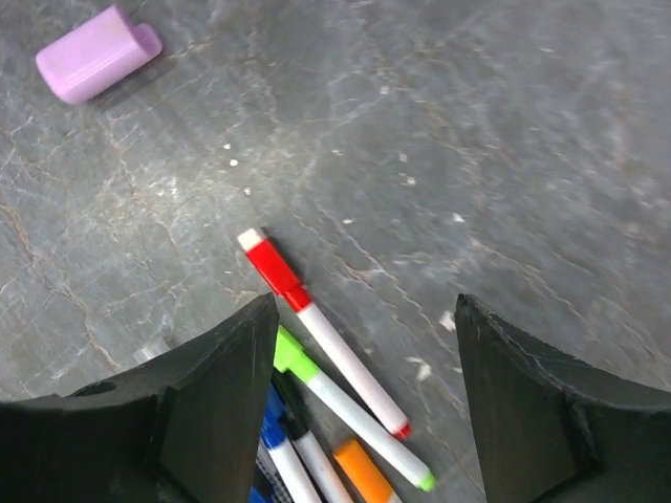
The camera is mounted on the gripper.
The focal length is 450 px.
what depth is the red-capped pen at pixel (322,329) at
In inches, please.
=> 7.6 in.
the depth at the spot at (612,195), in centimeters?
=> 19.0 cm from the camera.
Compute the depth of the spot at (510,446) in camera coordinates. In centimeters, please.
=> The spot at (510,446) sits about 8.8 cm away.
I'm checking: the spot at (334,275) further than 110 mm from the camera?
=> yes
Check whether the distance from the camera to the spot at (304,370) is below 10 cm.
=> no
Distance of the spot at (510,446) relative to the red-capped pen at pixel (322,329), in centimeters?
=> My estimate is 11.3 cm.
